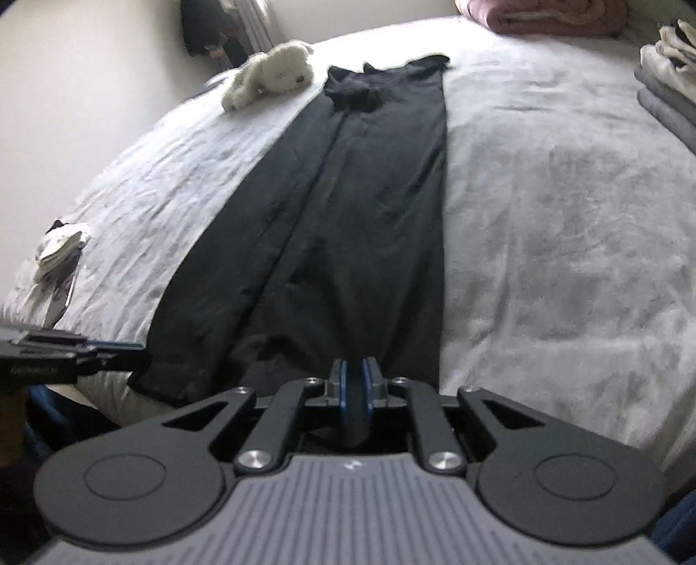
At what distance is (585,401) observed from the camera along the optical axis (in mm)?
110

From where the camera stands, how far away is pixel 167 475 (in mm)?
46

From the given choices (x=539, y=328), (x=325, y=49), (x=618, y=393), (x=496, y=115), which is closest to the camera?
(x=618, y=393)

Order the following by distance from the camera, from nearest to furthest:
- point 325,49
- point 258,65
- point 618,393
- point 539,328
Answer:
point 618,393 → point 539,328 → point 258,65 → point 325,49

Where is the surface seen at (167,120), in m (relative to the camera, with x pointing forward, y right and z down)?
(1.148, -0.829, -0.766)

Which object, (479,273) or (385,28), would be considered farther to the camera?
(385,28)

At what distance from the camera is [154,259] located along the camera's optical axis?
0.311 m

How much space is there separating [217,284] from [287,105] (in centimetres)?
45.6

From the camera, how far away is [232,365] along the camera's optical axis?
0.184 metres

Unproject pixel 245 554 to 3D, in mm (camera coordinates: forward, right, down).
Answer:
(33, -15, 39)

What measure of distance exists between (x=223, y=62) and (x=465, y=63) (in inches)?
102.27

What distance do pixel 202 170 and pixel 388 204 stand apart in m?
0.354

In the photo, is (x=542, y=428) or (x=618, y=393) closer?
(x=542, y=428)

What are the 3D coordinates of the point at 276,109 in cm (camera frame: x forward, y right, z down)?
(54.0, -14.2, -34.4)

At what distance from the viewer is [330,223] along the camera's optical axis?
0.243m

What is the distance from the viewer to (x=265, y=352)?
184mm

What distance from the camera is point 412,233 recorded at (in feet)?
0.682

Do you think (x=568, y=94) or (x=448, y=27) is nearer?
(x=568, y=94)

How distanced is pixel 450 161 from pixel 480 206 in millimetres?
68

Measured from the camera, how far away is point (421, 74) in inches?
16.70

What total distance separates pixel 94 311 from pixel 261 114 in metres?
0.475

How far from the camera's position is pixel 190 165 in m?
0.484

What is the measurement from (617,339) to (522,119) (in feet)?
0.868
